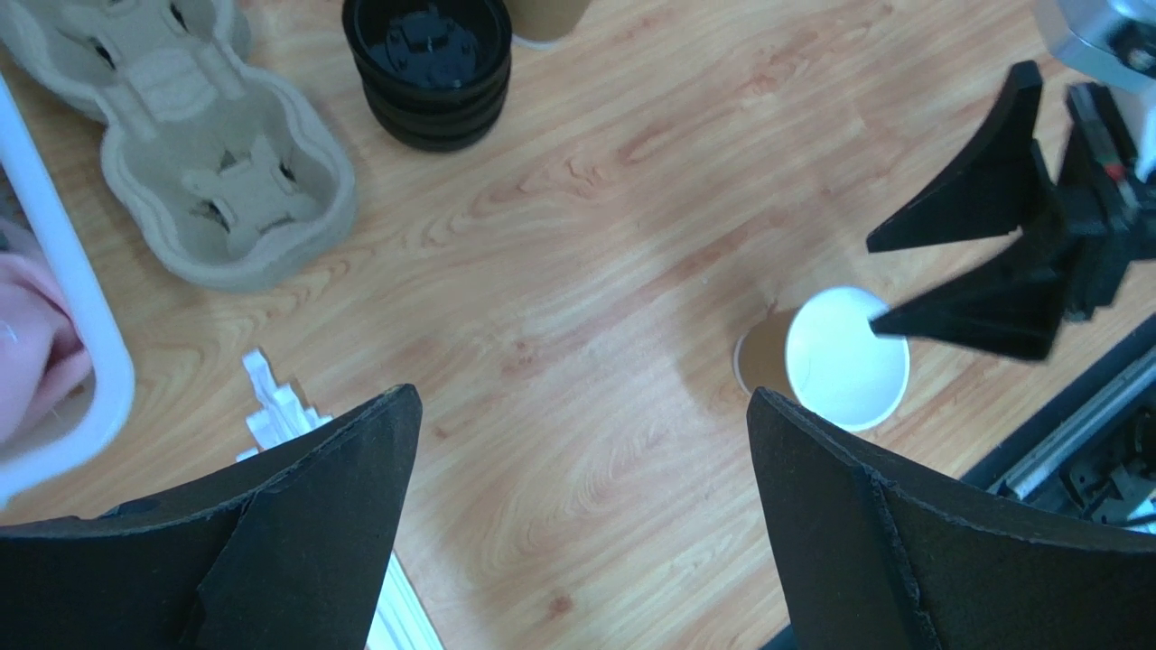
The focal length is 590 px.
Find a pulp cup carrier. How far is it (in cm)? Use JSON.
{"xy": [177, 135], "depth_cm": 30.9}
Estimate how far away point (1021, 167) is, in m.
0.297
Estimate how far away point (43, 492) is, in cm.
32.9
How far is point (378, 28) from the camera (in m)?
0.338
